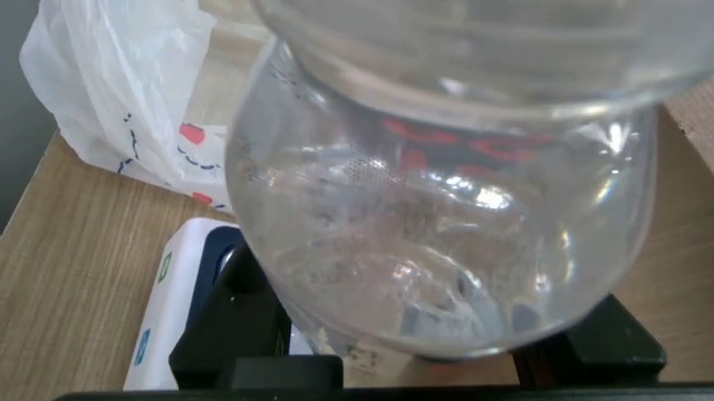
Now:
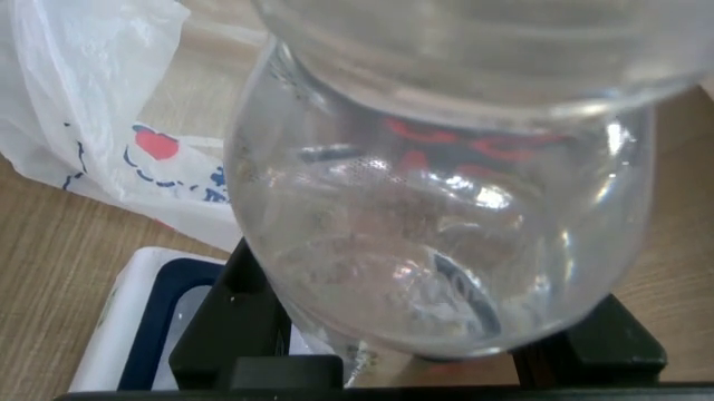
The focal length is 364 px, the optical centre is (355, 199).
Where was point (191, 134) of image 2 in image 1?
[213, 123]
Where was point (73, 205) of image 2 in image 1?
[124, 186]
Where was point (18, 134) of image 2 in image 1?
[79, 127]
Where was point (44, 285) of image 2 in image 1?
[110, 251]
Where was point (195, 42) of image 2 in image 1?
[214, 41]
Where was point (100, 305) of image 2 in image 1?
[154, 267]
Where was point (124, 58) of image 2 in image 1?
[171, 65]
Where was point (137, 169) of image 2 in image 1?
[186, 156]
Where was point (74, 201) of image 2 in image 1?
[125, 182]
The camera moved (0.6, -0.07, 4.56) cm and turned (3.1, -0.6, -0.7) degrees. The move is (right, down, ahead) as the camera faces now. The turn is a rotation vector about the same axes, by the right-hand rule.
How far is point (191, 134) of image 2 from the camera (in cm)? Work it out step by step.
Match in image 1: (213, 123)
Lens distortion: small
With the camera's turn undone = (213, 123) rotated by (-3.1, 0.6, 0.7) degrees = (220, 142)
Shift in x = 220 - 191 = 29 px
Pixels from centre = 220 - 355 = -135 px
Depth = (focal length · move right - pixels from centre · move ahead) / shift = (364 · 0.6 - (-135) · 4.56) / 29 = (218.4 - (-615.6)) / 29 = 834 / 29 = 28.8 cm
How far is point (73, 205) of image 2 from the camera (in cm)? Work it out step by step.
Match in image 1: (124, 186)
Lens distortion: small
With the camera's turn undone = (124, 186) rotated by (-3.1, 0.6, 0.7) degrees = (130, 203)
Shift in x = 130 - 73 = 57 px
Pixels from centre = 130 - 355 = -225 px
Depth = (focal length · move right - pixels from centre · move ahead) / shift = (364 · 0.6 - (-225) · 4.56) / 57 = (218.4 - (-1026)) / 57 = 1244.4 / 57 = 21.8 cm
